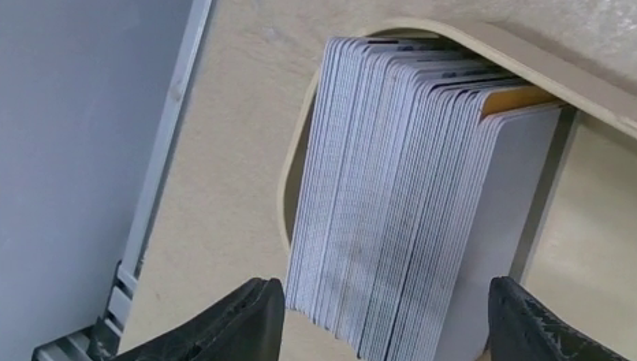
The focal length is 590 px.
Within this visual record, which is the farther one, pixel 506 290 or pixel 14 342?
pixel 14 342

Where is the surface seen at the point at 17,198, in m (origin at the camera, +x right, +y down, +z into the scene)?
(-0.149, 0.010, 0.323)

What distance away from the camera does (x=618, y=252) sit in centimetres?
17.1

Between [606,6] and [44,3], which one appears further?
[44,3]

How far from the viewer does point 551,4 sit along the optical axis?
170 millimetres

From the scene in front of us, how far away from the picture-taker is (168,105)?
0.31 metres

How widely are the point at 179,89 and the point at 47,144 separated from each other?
72 millimetres

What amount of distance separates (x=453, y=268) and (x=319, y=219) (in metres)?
0.04

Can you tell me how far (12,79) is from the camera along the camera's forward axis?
278 mm

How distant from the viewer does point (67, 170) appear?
0.33 meters

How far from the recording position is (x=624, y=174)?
166mm

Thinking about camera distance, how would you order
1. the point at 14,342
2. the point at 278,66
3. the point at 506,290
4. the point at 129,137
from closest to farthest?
the point at 506,290, the point at 278,66, the point at 129,137, the point at 14,342

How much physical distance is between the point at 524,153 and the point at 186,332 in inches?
3.70

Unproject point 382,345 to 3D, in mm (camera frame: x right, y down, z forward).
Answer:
(18, 46, 163)

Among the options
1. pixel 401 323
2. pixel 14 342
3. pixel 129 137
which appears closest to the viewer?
pixel 401 323

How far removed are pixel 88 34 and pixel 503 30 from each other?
0.20m

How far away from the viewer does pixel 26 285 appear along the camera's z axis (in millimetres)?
368

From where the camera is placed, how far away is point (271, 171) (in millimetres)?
257

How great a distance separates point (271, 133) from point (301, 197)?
8.9 centimetres

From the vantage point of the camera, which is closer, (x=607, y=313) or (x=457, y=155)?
(x=457, y=155)

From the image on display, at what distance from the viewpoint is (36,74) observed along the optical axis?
0.28m

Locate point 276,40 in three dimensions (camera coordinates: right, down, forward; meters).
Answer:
(-0.015, -0.055, 0.238)
